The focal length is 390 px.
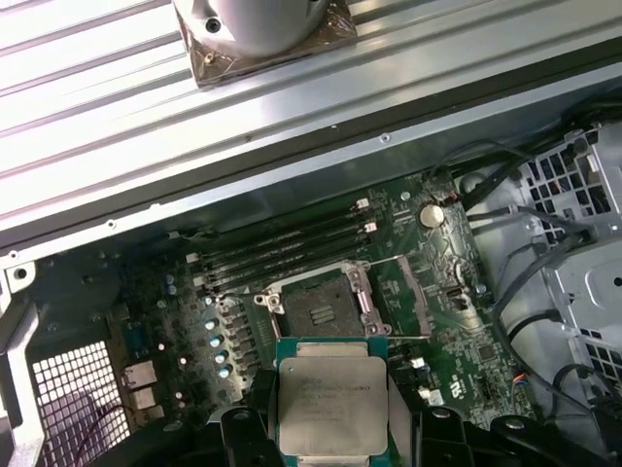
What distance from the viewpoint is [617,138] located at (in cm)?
25.0

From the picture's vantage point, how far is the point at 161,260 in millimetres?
331

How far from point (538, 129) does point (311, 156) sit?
0.243 meters

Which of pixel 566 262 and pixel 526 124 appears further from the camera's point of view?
pixel 526 124

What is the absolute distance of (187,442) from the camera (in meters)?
0.103

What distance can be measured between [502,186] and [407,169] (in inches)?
4.06

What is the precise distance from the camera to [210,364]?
12.73 inches

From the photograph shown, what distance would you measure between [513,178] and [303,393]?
11.51 inches

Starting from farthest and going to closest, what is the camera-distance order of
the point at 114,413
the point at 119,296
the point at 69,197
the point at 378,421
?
the point at 69,197 → the point at 119,296 → the point at 114,413 → the point at 378,421

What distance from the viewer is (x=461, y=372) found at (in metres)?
0.319

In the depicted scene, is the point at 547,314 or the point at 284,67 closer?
the point at 547,314

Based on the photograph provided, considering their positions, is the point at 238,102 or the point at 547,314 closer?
the point at 547,314

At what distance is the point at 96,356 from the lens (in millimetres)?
276

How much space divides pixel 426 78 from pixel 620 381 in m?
0.300

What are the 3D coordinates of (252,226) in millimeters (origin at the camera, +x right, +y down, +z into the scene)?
(-48, -10, 331)

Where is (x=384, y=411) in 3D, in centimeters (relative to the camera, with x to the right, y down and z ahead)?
(3.0, 6.8, 15.1)

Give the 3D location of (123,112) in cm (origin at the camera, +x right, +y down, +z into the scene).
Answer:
(-17.8, -12.1, 36.9)

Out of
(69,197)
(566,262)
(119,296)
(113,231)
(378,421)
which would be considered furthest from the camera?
(69,197)

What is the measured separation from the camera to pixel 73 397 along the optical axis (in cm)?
24.0

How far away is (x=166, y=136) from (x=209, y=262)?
0.437ft

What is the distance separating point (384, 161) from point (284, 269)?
0.125m

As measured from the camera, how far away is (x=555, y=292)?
0.251 m

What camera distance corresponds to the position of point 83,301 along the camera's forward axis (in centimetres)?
24.3
